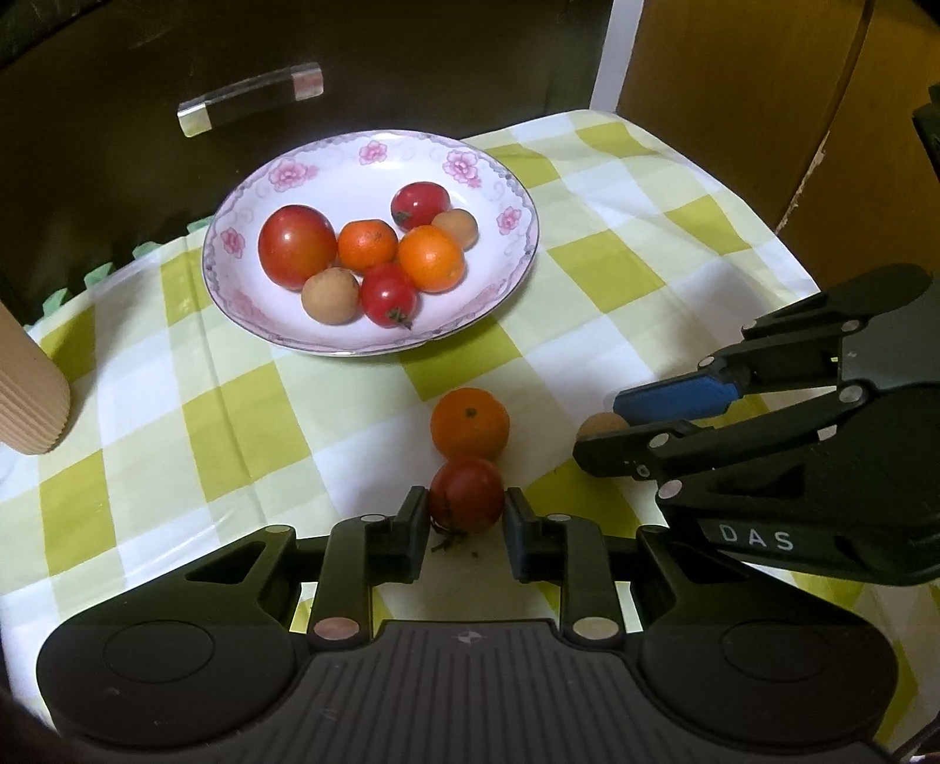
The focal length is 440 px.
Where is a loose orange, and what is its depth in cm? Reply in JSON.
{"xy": [469, 424], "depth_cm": 17.7}
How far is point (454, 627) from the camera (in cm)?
6.1
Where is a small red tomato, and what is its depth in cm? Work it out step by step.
Position in the image: (466, 494)
Endpoints: (466, 457), (466, 533)
Size in the image = 533 - 457 = 76 px
True size ≈ 2.8 cm
Distance = focal length * true size / size in the image = 440 * 2.8 / 76 = 16.2 cm
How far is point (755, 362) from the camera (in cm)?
13.8
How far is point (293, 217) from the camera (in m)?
0.192
